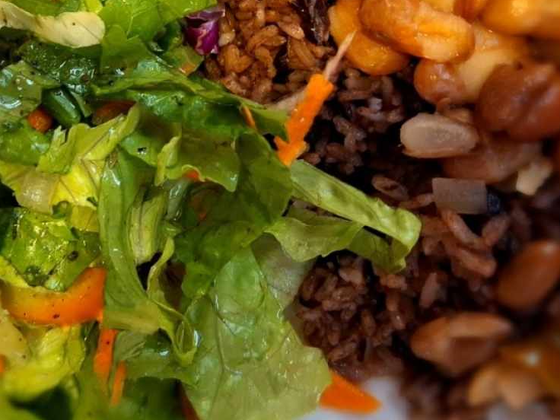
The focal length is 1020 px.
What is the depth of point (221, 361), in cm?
22.5
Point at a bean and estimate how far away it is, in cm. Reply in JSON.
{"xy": [417, 17], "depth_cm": 20.1}
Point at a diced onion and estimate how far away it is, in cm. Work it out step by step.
Location: (436, 136)
Edges: (400, 135), (477, 139)
Span in the image = √((477 − 400)² + (139 − 135)²) = 77 px
Physical span ≈ 1.6 cm
Depth = focal length × physical span / span in the image = 1020 × 1.6 / 77 = 21.2 cm
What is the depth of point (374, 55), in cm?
20.9
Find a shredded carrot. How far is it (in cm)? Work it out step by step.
Location: (59, 303)
Edges: (4, 309), (103, 295)
Span in the image = √((103 − 4)² + (309 − 295)²) = 100 px
Physical span ≈ 2.2 cm
Depth = focal length × physical span / span in the image = 1020 × 2.2 / 100 = 22.4 cm
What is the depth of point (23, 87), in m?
0.21
